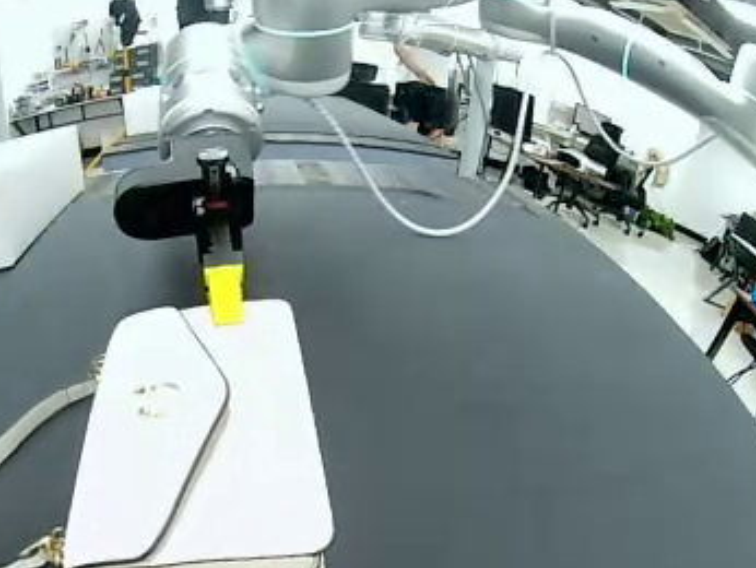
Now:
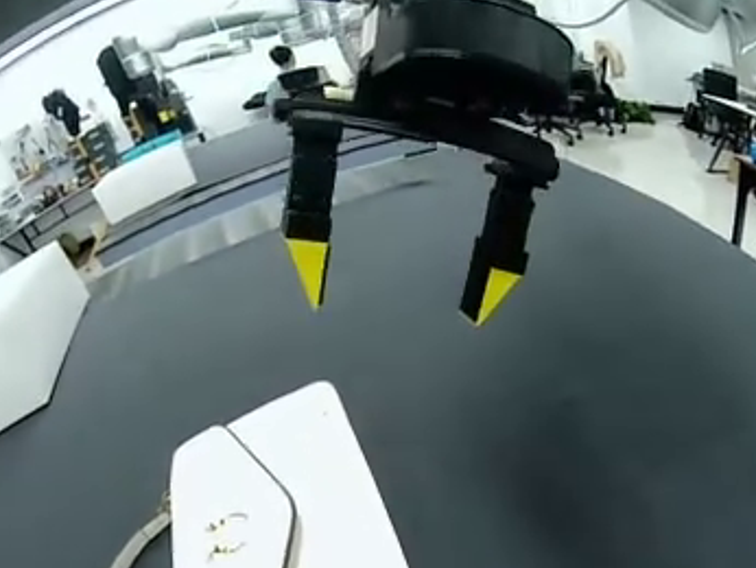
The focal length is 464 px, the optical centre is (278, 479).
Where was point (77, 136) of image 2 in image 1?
[127, 47]
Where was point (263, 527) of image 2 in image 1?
[192, 402]
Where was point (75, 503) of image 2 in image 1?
[7, 358]
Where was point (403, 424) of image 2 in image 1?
[345, 374]
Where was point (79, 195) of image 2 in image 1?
[104, 103]
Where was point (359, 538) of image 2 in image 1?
[283, 437]
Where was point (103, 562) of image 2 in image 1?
[17, 416]
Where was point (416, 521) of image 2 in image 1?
[334, 456]
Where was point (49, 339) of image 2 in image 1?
[33, 210]
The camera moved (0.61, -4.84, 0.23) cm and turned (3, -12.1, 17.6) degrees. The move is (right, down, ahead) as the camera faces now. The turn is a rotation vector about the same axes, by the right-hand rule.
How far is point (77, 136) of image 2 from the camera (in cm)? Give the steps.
In image 1: (127, 47)
Lens distortion: too large to triangulate
Depth by eye ~ 361.7 cm
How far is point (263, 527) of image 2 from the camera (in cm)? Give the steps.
In image 1: (192, 402)
Lens distortion: small
Corrected for the turn = (192, 402) rotated by (-3, 12.1, -17.6) degrees = (275, 442)
Shift in y = 442 - 527 = -85 px
Pixels from centre = 442 - 479 = -37 px
Depth = (focal length * move down - pixels from centre * move ahead) / shift = (464 * (-4.84) - (-37) * 0.23) / (-85) = (-2245.76 - (-8.51)) / (-85) = -2237.25 / (-85) = 26.3 cm
